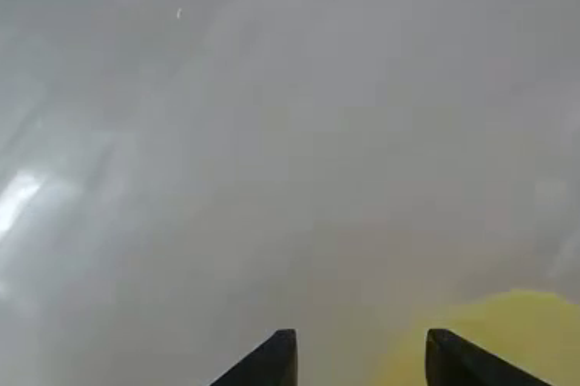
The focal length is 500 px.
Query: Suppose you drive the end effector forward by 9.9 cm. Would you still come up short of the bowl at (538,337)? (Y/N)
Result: Y
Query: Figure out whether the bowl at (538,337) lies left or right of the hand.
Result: right
